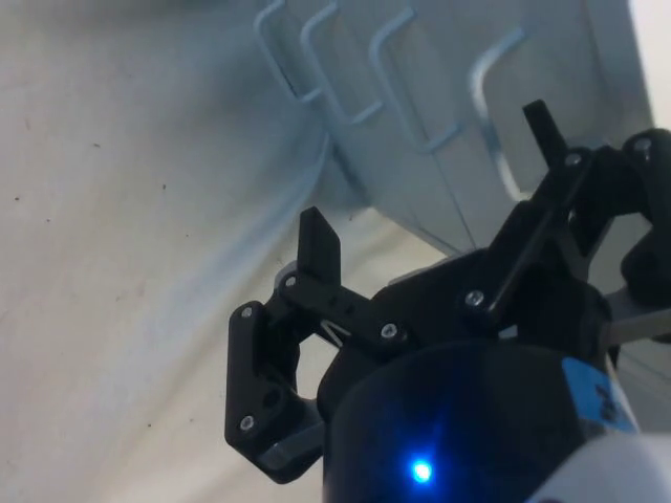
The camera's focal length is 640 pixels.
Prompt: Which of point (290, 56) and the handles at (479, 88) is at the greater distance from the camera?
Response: point (290, 56)

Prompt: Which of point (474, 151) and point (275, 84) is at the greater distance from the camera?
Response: point (275, 84)

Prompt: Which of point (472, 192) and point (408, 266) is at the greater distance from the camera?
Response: point (408, 266)

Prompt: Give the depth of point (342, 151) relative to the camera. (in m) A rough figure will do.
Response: 0.54

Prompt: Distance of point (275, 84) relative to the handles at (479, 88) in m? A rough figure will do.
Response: 0.28

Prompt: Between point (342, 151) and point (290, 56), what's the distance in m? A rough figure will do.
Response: 0.12

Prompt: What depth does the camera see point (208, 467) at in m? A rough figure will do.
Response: 0.61

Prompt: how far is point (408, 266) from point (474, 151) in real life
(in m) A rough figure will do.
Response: 0.31

